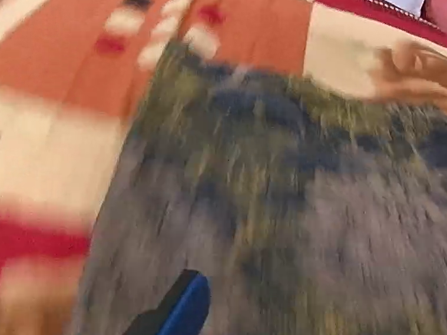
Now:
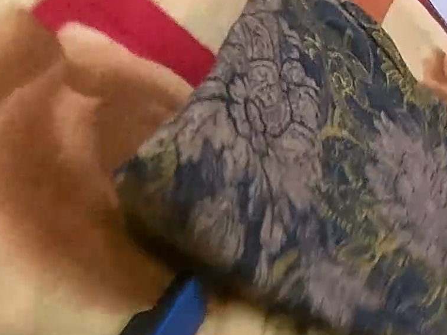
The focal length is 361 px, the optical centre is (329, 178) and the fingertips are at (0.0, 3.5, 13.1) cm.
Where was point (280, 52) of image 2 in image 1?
[155, 203]
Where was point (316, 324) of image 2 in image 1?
out of view
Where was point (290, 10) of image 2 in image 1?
[159, 148]
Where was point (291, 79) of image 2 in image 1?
[177, 222]
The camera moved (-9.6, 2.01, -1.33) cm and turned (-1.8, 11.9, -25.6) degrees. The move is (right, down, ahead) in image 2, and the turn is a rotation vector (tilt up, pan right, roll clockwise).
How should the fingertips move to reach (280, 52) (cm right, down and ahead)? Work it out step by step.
Same point in image 1: (155, 203)
Lens distortion: noticeable, but triangulation still works here
With the camera's turn undone = (155, 203) rotated by (1.8, -11.9, 25.6) degrees = (63, 88)
Parallax in x = 63 − 280 = -217 px
Pixels from centre = 63 − 329 = -266 px
Depth = (focal length × move right − pixels from centre × move ahead) ÷ parallax = (361 × (-9.6) − (-266) × (-1.33)) ÷ (-217) = (-3465.6 − 353.78) ÷ (-217) = -3819.38 ÷ (-217) = 17.6 cm
Right of the camera ≈ -2.5 cm
Down from the camera ≈ -6.5 cm
From the fingertips = (right, down, depth) − fingertips = (-2.5, -6.5, 17.6) − (0.0, 3.5, 13.1) = (-2.5, -10.0, 4.5) cm
Between the fingers? no
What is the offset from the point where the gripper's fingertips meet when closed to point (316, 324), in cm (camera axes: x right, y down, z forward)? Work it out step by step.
Same point in image 1: out of view, so can't triangulate
Depth by eye ≈ 13.7 cm
Right of the camera ≈ -0.5 cm
Down from the camera ≈ 5.8 cm
From the fingertips = (right, down, depth) − fingertips = (-0.5, 5.8, 13.7) − (0.0, 3.5, 13.1) = (-0.5, 2.3, 0.6) cm
Between the fingers? no
